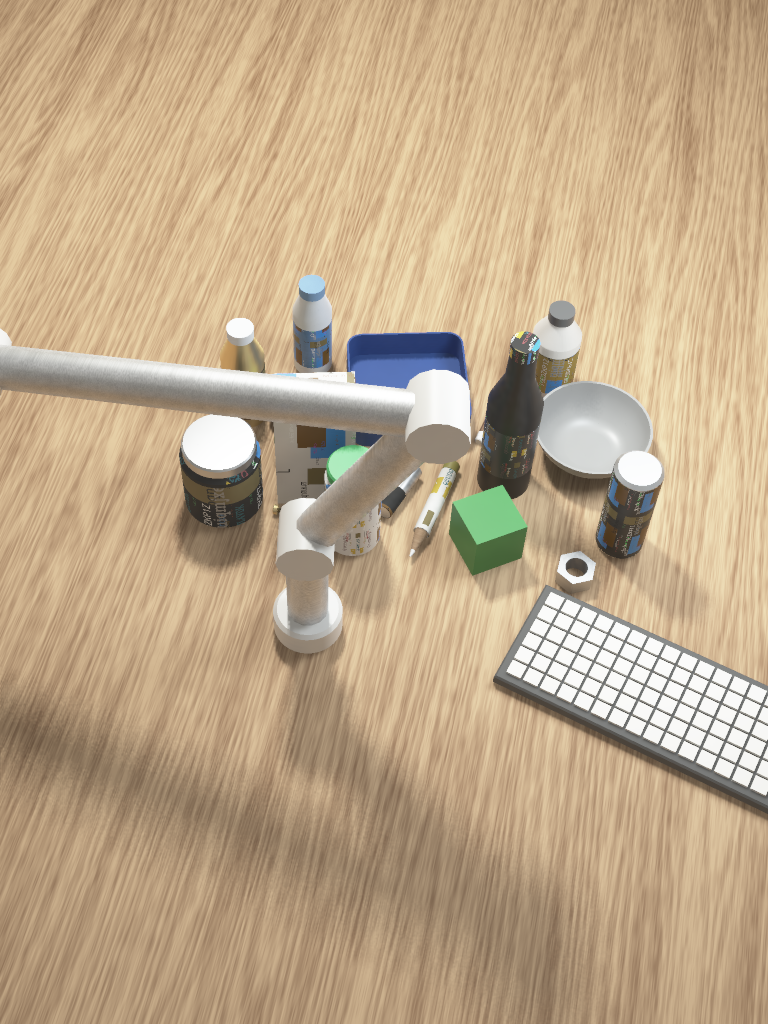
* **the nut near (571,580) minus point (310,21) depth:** -0.59 m
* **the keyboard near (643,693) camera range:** 1.45 m
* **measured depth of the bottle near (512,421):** 1.50 m
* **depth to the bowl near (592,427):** 1.67 m
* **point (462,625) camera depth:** 1.51 m
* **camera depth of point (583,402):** 1.67 m
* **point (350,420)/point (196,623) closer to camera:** Point (350,420)
